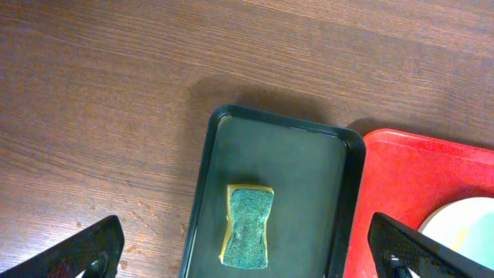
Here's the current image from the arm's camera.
> Is more or less of the red tray at [426, 172] found on the photo's right half than on its left half?
(A) more (B) less
A
> Which side edge, right or left, would the red tray at [426, 172] leave the frame through if it took the shortest horizontal path out?
(A) right (B) left
A
